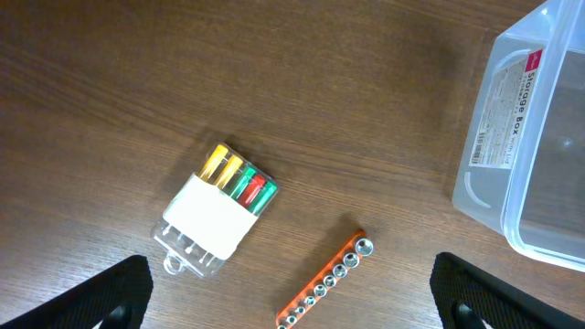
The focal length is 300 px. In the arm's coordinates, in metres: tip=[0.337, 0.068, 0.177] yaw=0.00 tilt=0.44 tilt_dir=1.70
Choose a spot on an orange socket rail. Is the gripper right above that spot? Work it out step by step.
Orange socket rail: pixel (287, 312)
Where the gripper would land: (304, 196)
Error right in the picture ≈ -0.015 m
Error up in the picture ≈ -0.107 m
Picture right, in the arm's axes = (cos(yaw), sin(yaw)) = (cos(0.00), sin(0.00)) = (1.000, 0.000)
Picture up, in the arm's axes = (-sin(yaw), cos(yaw)) = (0.000, 1.000)
Move = error right * picture right + error up * picture up = -0.015 * (1.000, 0.000) + (-0.107) * (0.000, 1.000) = (-0.015, -0.107) m
Target = tip + move = (0.337, 0.068) + (-0.015, -0.107) = (0.322, -0.039) m
Distance to move = sqrt((-0.015)^2 + (-0.107)^2) = 0.108 m
Lined up (within 0.02 m)? 0.108 >= 0.02, so no
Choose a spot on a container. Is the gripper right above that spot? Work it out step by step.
Container: pixel (518, 192)
Where the gripper would land: (304, 196)
Error right in the picture ≈ 0.130 m
Error up in the picture ≈ 0.017 m
Picture right, in the arm's axes = (cos(yaw), sin(yaw)) = (cos(0.00), sin(0.00)) = (1.000, 0.000)
Picture up, in the arm's axes = (-sin(yaw), cos(yaw)) = (0.000, 1.000)
Move = error right * picture right + error up * picture up = 0.130 * (1.000, 0.000) + 0.017 * (0.000, 1.000) = (0.130, 0.017) m
Target = tip + move = (0.337, 0.068) + (0.130, 0.017) = (0.467, 0.085) m
Distance to move = sqrt(0.130^2 + 0.017^2) = 0.131 m
Lined up (within 0.02 m)? 0.131 >= 0.02, so no
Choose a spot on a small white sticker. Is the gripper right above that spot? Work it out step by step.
Small white sticker: pixel (498, 135)
Where the gripper would land: (304, 196)
Error right in the picture ≈ 0.141 m
Error up in the picture ≈ 0.054 m
Picture right, in the arm's axes = (cos(yaw), sin(yaw)) = (cos(0.00), sin(0.00)) = (1.000, 0.000)
Picture up, in the arm's axes = (-sin(yaw), cos(yaw)) = (0.000, 1.000)
Move = error right * picture right + error up * picture up = 0.141 * (1.000, 0.000) + 0.054 * (0.000, 1.000) = (0.141, 0.054) m
Target = tip + move = (0.337, 0.068) + (0.141, 0.054) = (0.478, 0.122) m
Distance to move = sqrt(0.141^2 + 0.054^2) = 0.151 m
Lined up (within 0.02 m)? 0.151 >= 0.02, so no
